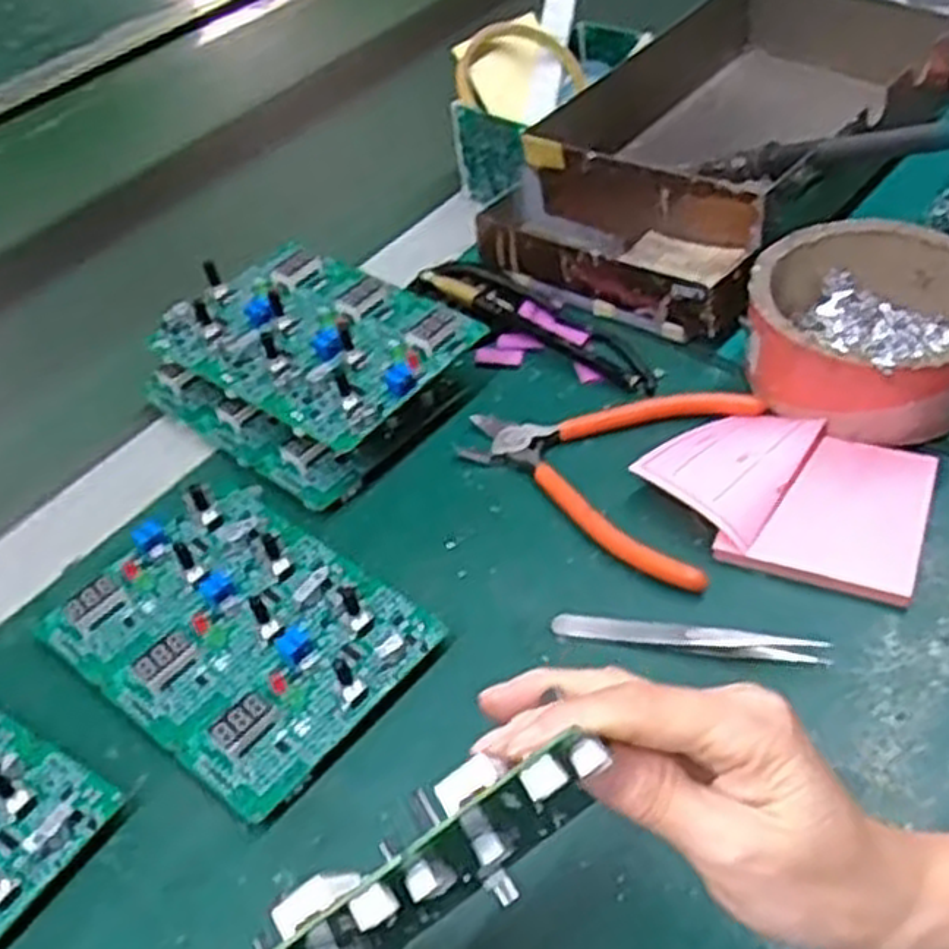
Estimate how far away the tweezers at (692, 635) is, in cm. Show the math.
Opposite edges: (551, 626), (826, 652)
True size across the line of sight ≈ 11.5 cm
Size in the image = √((826 - 551)² + (652 - 626)²) = 276 px
Focal length ≈ 1030 px
Distance = focal length · true size / size in the image = 1030 · 11.5 / 276 = 42.9 cm
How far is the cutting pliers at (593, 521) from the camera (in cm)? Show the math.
Opposite edges: (471, 416), (742, 416)
True size across the line of sight ≈ 13.2 cm
Size in the image = 742 - 471 = 271 px
Distance = focal length · true size / size in the image = 1030 · 13.2 / 271 = 50.2 cm
